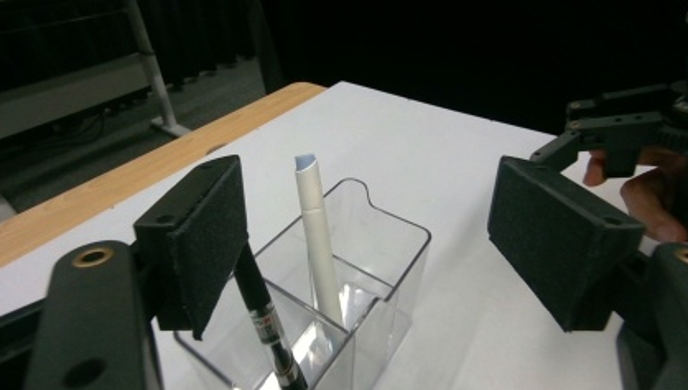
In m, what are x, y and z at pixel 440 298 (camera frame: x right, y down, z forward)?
(0.073, 0.079, 0.272)

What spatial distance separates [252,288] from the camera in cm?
15.7

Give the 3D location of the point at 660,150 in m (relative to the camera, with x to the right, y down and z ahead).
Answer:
(0.197, -0.028, 0.222)

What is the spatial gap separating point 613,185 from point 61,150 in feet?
7.137

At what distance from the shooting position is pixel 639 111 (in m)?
0.225

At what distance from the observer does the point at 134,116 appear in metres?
2.027

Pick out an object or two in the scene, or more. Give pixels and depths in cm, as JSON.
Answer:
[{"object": "holder", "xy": [389, 269], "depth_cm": 23.6}]

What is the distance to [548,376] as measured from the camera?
0.741 feet

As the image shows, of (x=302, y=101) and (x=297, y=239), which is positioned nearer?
(x=297, y=239)

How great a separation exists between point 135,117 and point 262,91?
739 mm

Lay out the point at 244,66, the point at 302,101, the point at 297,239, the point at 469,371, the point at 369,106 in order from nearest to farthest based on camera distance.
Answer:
the point at 297,239, the point at 469,371, the point at 369,106, the point at 302,101, the point at 244,66

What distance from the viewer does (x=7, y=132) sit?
1336 millimetres

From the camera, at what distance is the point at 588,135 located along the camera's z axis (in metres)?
0.226

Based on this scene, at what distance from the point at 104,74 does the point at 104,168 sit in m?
0.411

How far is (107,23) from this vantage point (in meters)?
1.742

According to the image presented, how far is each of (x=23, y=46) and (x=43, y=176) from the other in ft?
1.857

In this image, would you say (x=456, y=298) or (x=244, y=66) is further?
(x=244, y=66)

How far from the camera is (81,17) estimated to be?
63.82 inches
